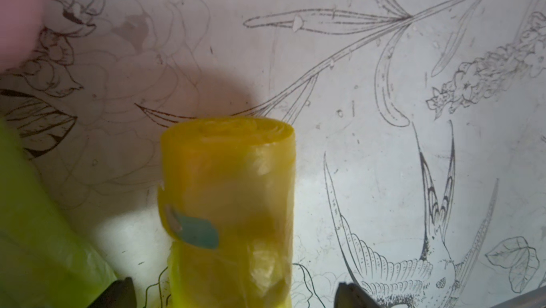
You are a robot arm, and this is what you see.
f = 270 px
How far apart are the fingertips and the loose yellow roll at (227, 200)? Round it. 4 centimetres.
